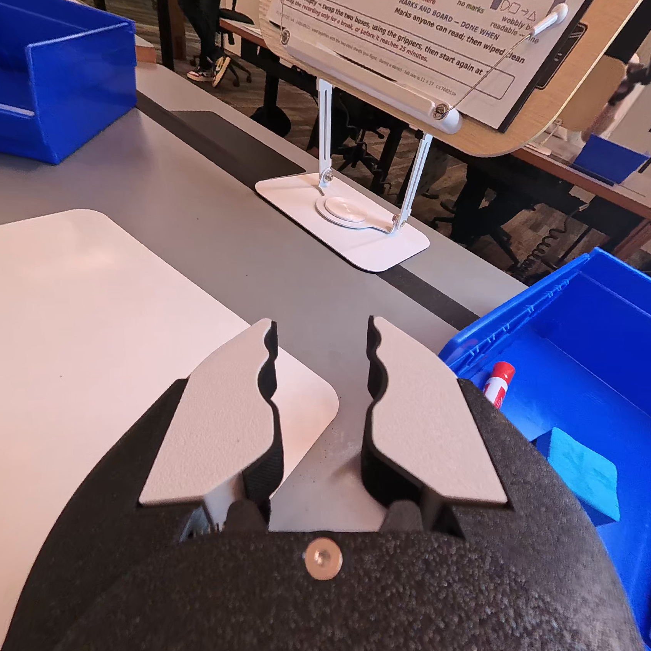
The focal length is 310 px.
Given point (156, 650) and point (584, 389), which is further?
point (584, 389)

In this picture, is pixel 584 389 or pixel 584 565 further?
pixel 584 389

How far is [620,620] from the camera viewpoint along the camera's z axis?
0.044 meters

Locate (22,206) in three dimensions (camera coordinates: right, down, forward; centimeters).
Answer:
(-28.3, -10.9, 29.5)

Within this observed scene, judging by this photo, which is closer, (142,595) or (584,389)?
(142,595)

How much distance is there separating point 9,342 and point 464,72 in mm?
395

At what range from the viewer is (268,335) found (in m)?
0.115

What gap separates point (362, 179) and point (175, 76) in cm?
212.8

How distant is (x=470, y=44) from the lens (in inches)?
10.48

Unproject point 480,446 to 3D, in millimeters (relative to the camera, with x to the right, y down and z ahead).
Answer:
(36, 29, 71)

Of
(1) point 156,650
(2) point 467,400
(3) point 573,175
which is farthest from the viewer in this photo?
(3) point 573,175

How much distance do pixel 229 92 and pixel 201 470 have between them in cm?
424.7

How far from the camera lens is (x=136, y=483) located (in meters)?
0.063

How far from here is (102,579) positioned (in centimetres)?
4.8

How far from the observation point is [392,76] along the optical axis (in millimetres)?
299

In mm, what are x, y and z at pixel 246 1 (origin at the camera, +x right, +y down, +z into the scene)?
(-1034, -4189, 4282)

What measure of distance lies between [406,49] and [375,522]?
1.249ft

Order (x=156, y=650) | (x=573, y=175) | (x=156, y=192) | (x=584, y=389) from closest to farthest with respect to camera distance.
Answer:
(x=156, y=650) < (x=584, y=389) < (x=156, y=192) < (x=573, y=175)

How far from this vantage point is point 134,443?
0.234ft

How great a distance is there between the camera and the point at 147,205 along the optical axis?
0.346 m

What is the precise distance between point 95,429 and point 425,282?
1.149 ft

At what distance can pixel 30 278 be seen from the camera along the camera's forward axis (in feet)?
0.781

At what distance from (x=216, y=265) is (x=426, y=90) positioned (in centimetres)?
24.6
